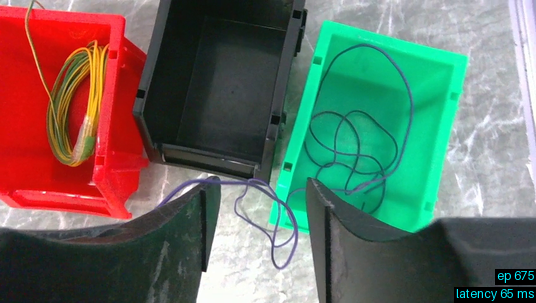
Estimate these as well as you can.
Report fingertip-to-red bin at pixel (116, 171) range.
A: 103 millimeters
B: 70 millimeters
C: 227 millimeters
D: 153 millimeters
D
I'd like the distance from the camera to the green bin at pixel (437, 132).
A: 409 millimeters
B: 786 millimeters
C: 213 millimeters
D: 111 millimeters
C
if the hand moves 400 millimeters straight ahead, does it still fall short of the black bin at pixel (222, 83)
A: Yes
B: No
B
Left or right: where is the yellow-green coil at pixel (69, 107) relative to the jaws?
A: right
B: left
B
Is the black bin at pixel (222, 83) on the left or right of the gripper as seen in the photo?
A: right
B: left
B
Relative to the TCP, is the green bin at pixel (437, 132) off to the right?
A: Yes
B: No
A
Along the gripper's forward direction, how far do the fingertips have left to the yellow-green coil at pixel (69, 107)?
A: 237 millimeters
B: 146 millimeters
B
